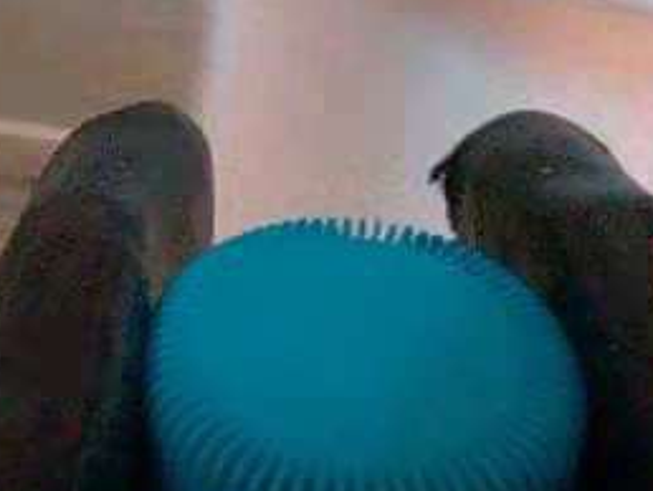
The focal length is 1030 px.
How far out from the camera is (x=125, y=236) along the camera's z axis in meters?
0.072

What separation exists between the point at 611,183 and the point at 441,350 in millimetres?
22

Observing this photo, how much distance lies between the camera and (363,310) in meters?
0.072

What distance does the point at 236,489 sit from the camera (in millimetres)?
64

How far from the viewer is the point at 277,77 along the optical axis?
9.10 inches

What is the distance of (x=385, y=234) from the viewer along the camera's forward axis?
7.9 centimetres

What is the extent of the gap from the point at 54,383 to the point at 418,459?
0.074ft

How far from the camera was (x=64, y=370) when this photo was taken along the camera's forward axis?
6.1cm

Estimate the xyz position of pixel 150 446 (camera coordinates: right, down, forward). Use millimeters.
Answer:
(-12, 13, 68)

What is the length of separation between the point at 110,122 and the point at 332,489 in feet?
0.140

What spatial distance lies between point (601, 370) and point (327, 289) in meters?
0.019

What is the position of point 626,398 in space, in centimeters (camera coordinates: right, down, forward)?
(1.8, 0.9, 6.6)

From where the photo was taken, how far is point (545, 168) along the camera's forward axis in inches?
3.34

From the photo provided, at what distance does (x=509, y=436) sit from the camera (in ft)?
0.219

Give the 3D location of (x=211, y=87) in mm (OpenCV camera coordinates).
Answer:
(-26, -36, 226)

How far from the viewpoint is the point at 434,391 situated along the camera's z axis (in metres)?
0.068
